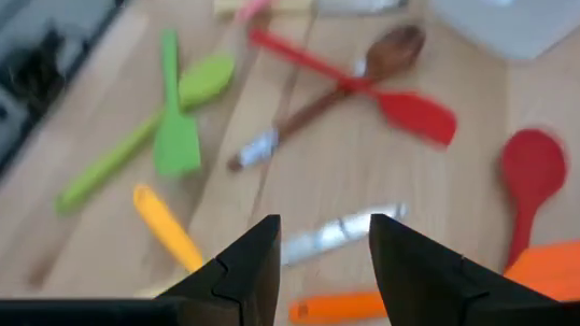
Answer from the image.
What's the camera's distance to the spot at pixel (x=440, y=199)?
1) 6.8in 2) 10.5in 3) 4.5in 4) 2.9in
2
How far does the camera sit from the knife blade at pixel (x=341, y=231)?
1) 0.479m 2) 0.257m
2
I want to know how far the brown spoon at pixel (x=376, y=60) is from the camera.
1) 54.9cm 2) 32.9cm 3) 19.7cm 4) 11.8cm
2
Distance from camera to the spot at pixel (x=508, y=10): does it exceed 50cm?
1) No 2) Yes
1
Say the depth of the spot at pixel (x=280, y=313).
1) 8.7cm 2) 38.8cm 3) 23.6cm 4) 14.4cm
3
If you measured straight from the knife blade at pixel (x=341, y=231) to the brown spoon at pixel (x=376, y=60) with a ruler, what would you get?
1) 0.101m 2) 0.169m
2
